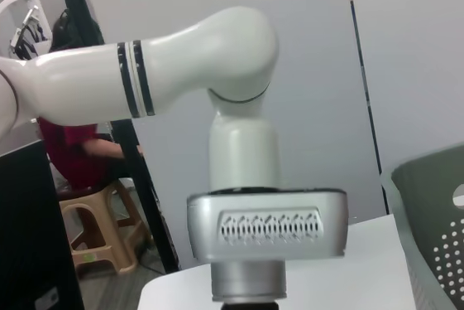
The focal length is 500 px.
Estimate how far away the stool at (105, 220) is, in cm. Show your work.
Real span ≈ 41.8 cm
Edges: (97, 188), (118, 272)
Span in the image = √((118 − 97)² + (272 − 188)²) = 87 px
Depth = focal length × real span / span in the image = 500 × 41.8 / 87 = 240.2 cm
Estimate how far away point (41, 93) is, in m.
0.392
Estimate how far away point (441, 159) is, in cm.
45.6
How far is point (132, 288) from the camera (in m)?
2.253
